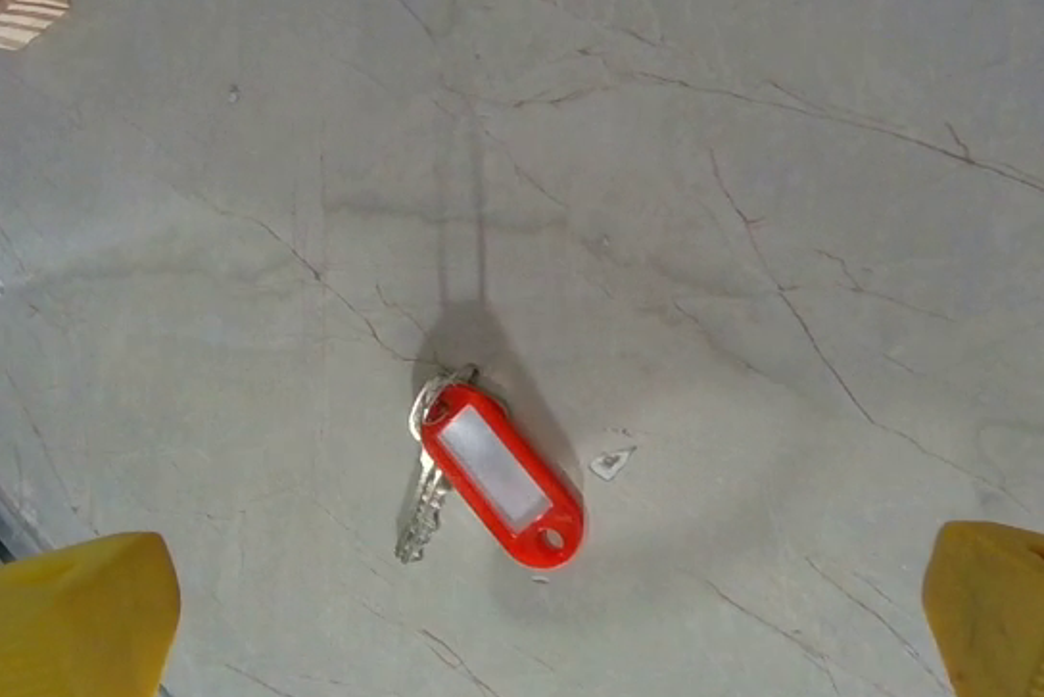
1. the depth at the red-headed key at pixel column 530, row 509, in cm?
17.5
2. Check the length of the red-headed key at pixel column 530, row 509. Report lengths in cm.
4.8
